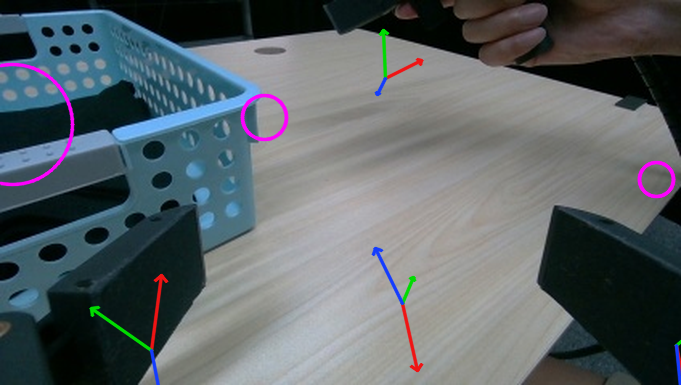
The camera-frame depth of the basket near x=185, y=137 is 15.5 centimeters.
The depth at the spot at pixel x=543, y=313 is 16.5 centimeters.
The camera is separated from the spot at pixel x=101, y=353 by 5.9 centimeters.
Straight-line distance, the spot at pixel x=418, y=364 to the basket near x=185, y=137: 14.0 centimeters.
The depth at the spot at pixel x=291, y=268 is 18.5 centimeters.
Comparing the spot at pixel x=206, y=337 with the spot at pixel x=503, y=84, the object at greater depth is the spot at pixel x=503, y=84.
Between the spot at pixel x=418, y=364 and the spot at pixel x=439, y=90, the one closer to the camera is the spot at pixel x=418, y=364.
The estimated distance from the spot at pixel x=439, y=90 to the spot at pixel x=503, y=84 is 9.6 centimeters.
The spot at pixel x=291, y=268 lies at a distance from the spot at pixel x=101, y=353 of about 12.8 centimeters.
